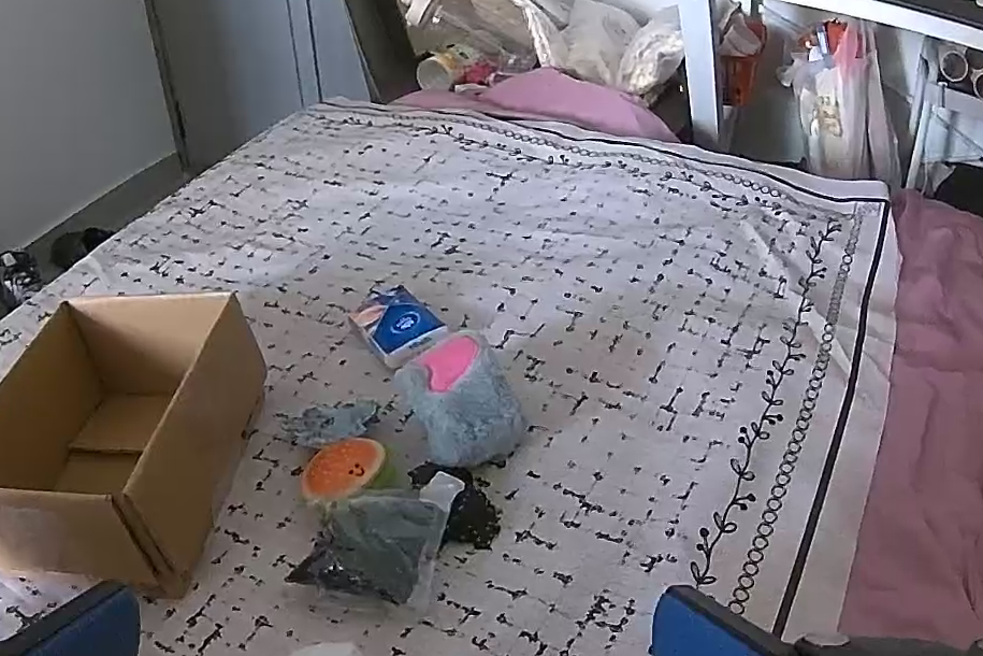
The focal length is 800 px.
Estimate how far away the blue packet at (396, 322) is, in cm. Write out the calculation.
Actual size ≈ 5.3 cm
Edges: (369, 345), (421, 303)
Size in the image = √((421 - 369)² + (345 - 303)²) = 67 px
Distance from the camera = focal length × actual size / size in the image = 800 × 5.3 / 67 = 63.3 cm
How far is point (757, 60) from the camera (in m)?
0.987
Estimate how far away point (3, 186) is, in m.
1.637
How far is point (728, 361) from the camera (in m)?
0.573
